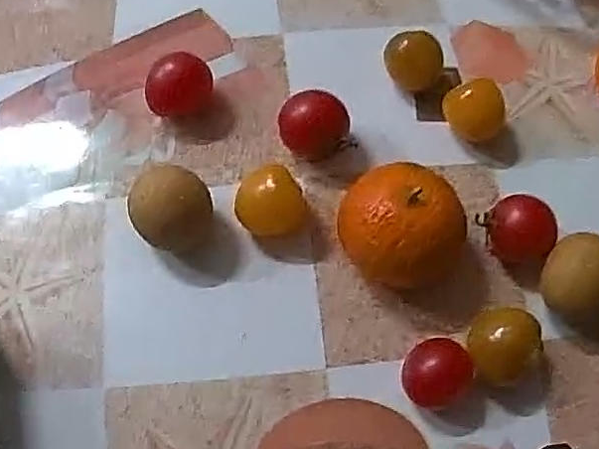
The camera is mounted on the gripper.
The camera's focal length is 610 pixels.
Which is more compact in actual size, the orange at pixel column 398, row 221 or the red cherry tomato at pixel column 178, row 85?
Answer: red cherry tomato
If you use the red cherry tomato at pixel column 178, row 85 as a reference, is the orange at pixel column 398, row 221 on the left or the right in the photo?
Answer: right
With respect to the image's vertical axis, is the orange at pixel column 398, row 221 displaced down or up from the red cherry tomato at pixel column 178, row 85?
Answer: down
